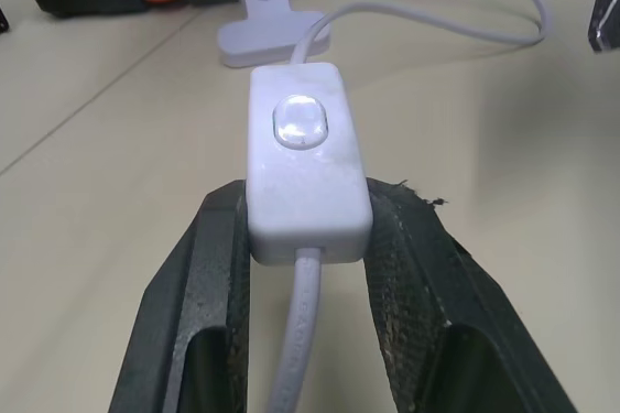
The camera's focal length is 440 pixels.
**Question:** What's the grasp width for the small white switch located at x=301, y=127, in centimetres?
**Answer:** 1.1 centimetres

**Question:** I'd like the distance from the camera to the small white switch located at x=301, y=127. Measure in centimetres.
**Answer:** 9.0 centimetres

